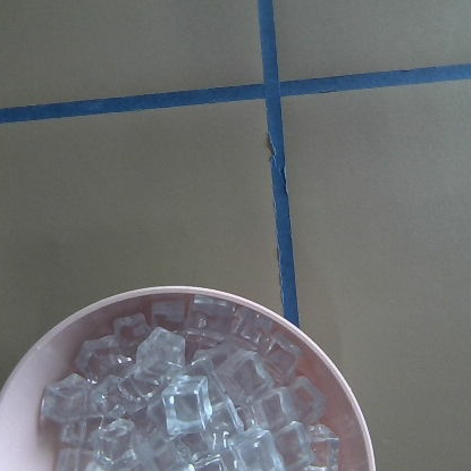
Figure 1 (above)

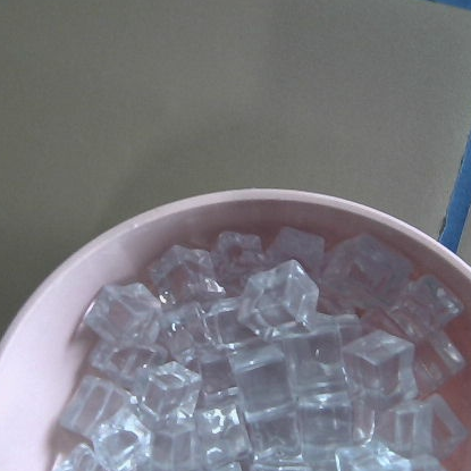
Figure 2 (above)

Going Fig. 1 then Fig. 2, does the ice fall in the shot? no
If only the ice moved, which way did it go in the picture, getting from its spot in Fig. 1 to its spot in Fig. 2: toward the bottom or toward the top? toward the top
